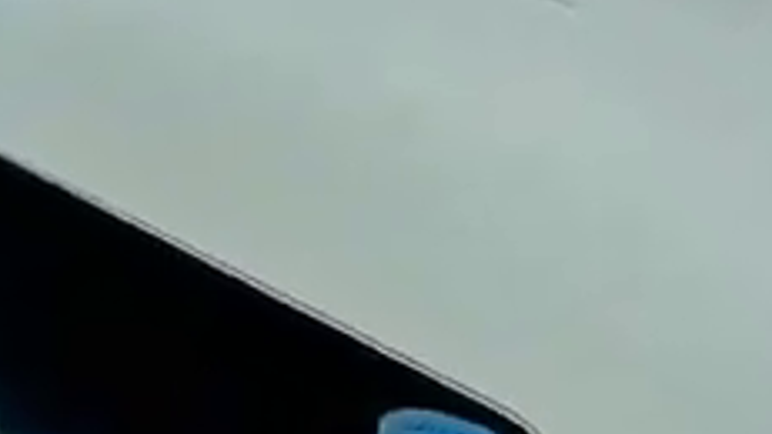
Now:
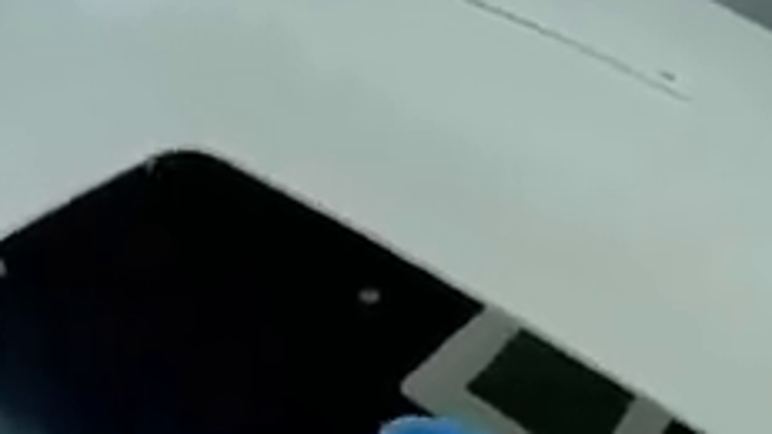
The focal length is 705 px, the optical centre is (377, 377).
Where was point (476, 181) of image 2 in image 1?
[285, 122]
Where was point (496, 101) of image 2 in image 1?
[335, 29]
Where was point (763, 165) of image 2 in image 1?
[658, 66]
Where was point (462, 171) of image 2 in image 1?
[272, 113]
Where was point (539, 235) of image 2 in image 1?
[348, 173]
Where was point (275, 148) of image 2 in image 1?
[70, 119]
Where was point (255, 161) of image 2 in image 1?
[47, 138]
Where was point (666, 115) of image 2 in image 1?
[544, 21]
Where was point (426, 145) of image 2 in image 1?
[237, 89]
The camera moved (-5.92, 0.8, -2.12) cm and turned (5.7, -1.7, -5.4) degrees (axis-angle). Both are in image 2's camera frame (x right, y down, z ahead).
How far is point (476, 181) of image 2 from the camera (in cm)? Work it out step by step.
In image 1: (285, 122)
Lens distortion: too large to triangulate
Depth ≈ 28.0 cm
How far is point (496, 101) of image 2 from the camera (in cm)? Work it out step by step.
In image 1: (335, 29)
Lens distortion: too large to triangulate
Depth ≈ 34.8 cm
